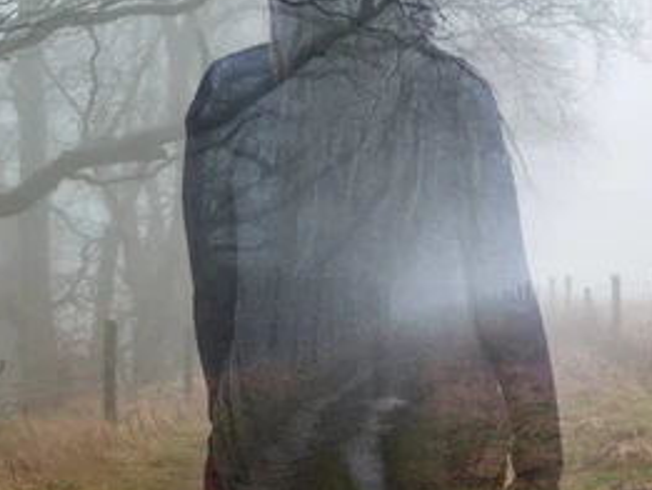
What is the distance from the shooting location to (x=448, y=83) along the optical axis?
82.2 inches

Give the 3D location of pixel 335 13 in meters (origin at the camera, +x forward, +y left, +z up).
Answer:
(2.04, -0.02, 0.38)

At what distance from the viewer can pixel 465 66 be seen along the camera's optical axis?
2.16 meters

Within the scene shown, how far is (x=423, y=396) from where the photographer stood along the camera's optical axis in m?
2.00

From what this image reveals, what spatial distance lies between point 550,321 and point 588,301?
6.17 ft

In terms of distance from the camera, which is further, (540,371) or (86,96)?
(86,96)

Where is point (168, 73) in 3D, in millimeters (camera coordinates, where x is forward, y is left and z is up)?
(5442, 696, 760)

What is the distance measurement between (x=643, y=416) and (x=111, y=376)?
124 inches

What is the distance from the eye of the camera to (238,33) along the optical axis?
3.27m

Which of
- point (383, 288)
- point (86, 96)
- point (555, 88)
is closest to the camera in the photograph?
point (383, 288)

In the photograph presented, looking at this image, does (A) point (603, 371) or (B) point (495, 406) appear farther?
(A) point (603, 371)

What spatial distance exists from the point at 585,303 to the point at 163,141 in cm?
171

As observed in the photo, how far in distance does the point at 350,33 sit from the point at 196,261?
465 mm

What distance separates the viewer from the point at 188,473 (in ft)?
10.6

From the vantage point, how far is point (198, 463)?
2.85 meters

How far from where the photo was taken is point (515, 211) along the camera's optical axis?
217cm

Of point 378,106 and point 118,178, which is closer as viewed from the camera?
point 378,106

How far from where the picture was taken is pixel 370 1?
205cm

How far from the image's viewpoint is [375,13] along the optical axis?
2.04 m

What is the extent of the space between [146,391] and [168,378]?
0.52m

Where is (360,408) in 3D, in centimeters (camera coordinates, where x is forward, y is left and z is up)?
(196, -5, -25)

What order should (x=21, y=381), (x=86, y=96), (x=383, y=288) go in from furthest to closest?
(x=21, y=381)
(x=86, y=96)
(x=383, y=288)

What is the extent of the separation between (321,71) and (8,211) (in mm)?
7800
